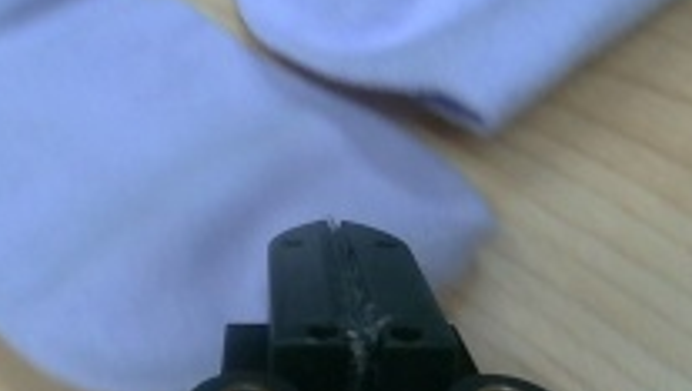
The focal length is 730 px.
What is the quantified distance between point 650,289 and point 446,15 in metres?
0.071

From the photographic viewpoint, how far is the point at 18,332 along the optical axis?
126 mm

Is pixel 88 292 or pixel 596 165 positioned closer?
pixel 88 292

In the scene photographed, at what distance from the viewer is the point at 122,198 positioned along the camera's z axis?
0.472 ft

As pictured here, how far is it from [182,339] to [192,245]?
0.018 metres

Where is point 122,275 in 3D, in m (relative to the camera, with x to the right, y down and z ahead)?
(-0.042, 0.015, 0.132)

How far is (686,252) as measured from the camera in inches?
5.69

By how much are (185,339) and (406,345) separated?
1.95 inches

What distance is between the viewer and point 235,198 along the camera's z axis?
133 millimetres

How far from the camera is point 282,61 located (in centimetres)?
16.5

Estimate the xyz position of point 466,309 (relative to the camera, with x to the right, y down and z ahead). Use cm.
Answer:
(2.2, 2.1, 13.7)

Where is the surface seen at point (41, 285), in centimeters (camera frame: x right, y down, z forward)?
(-5.8, 1.7, 13.3)

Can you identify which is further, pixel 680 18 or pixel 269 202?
pixel 680 18

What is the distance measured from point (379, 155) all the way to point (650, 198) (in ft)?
0.175

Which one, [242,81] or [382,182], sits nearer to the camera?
[382,182]

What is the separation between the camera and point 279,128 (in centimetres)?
15.2

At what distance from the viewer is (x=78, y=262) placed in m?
0.135

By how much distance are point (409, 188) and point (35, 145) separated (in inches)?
3.19

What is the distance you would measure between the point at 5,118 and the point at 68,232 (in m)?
0.036

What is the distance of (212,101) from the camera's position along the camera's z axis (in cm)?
15.7

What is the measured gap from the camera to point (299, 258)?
0.314 ft
